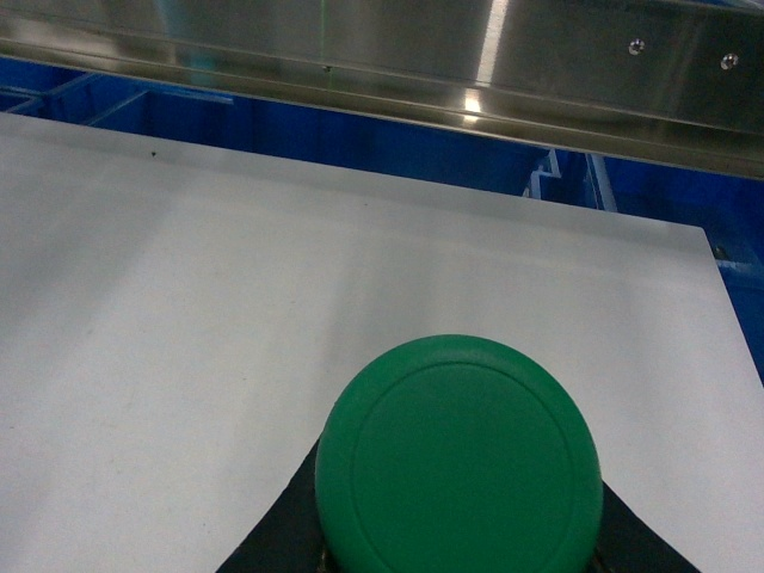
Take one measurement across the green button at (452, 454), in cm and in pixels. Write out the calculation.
Actual size ≈ 3.8 cm
Opposite edges: (318, 454), (596, 454)
Size in the image = 596 - 318 = 278 px
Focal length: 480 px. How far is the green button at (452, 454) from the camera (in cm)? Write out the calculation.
Distance = focal length · actual size / size in the image = 480 · 3.8 / 278 = 6.6 cm
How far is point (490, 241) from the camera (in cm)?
39.5
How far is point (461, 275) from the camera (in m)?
0.369
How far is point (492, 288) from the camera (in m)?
0.364
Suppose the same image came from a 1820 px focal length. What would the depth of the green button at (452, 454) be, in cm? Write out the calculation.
Distance = focal length · actual size / size in the image = 1820 · 3.8 / 278 = 24.9 cm
